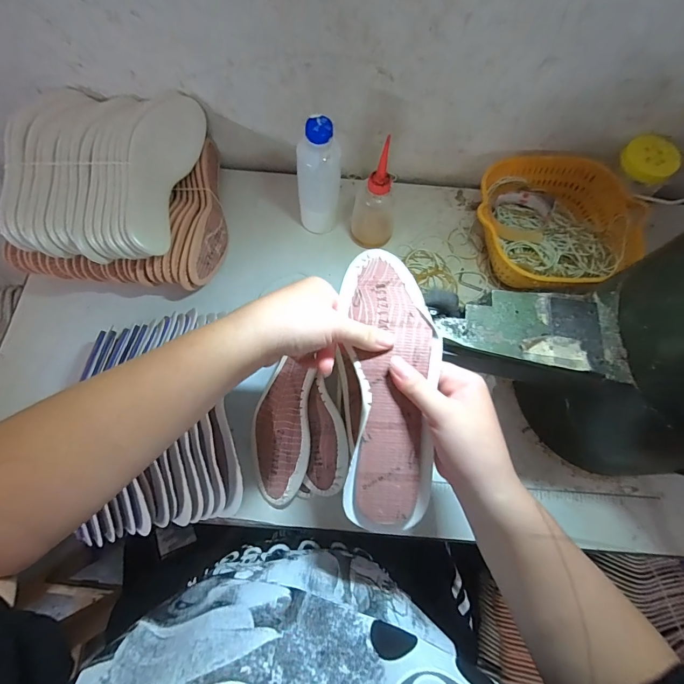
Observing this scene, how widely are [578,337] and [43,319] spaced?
664 mm

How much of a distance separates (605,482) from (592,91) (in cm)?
48.6

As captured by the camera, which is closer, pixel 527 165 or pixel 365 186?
pixel 365 186

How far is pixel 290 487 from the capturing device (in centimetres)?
44.1

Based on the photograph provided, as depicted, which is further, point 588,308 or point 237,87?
point 237,87

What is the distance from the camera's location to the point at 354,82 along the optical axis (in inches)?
18.87

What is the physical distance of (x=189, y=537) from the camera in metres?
0.505

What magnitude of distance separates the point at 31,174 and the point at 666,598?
1.372m

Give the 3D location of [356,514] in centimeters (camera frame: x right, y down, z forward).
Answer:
(1.2, 14.8, 32.6)

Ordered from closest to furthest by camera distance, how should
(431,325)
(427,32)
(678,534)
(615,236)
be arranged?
(431,325)
(427,32)
(678,534)
(615,236)

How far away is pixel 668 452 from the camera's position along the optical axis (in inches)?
15.26

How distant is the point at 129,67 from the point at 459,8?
1.289 feet

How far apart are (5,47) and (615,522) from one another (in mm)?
934

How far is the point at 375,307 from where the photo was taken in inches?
13.30

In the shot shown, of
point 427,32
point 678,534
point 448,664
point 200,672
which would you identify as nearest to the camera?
point 200,672

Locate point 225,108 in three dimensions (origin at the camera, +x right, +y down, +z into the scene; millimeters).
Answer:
(-160, -320, 518)

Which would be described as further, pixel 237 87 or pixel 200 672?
pixel 237 87

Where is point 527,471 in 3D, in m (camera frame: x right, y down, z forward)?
(0.236, 0.165, 0.482)

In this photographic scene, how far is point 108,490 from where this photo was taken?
0.247 meters

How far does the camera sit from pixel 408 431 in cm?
32.4

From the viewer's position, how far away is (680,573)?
84.4 centimetres

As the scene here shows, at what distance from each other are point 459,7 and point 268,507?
0.594m

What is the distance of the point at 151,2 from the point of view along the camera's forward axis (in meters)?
0.398
